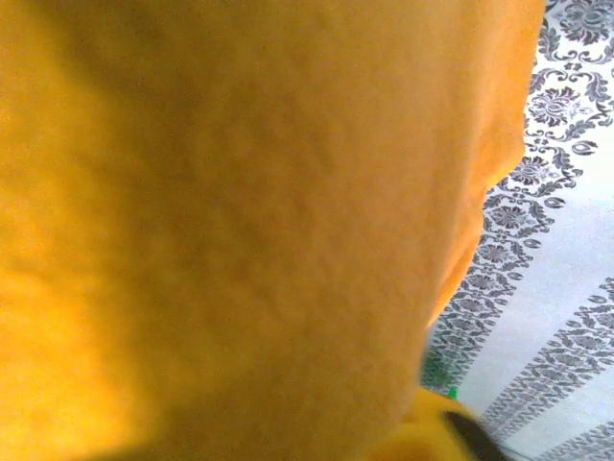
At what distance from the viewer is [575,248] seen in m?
0.343

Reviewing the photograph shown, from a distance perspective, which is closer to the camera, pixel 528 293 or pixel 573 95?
pixel 573 95

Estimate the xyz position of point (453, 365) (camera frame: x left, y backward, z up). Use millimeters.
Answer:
(-268, -658, -231)

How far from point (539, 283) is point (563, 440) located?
0.484 meters

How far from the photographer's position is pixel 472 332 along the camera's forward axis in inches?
21.38

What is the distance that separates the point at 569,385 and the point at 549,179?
39.0cm

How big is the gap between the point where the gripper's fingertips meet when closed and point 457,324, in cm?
51.1

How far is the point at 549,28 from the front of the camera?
8.89 inches

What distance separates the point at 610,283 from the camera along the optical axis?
14.00 inches

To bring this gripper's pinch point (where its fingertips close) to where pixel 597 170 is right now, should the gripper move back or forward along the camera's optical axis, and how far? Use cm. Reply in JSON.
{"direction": "forward", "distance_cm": 18.5}

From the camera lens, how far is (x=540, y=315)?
1.442ft

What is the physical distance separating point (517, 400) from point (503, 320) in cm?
26.1

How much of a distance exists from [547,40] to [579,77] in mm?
33

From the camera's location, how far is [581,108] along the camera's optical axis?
0.251 meters

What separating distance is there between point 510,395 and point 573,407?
0.090 metres

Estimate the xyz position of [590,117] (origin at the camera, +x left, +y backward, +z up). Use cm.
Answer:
(-19.7, -25.3, 7.9)

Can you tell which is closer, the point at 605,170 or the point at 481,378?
the point at 605,170

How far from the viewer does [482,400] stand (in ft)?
2.346

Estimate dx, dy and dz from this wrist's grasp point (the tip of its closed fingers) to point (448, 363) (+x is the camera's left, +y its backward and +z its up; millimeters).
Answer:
(-259, -566, -194)

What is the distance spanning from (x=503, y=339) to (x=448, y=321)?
0.243ft

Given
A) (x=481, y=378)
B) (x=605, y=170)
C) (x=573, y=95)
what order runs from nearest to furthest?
(x=573, y=95), (x=605, y=170), (x=481, y=378)

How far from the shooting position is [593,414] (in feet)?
1.846

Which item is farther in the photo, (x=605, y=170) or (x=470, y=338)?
(x=470, y=338)

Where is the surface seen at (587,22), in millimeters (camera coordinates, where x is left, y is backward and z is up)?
(-165, -216, 122)

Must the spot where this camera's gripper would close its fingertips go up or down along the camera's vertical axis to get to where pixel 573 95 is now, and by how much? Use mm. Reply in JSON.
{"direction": "up", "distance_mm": 126}

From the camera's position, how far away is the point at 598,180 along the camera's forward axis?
28.4 centimetres

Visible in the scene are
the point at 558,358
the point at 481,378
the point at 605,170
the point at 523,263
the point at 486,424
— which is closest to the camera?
the point at 605,170
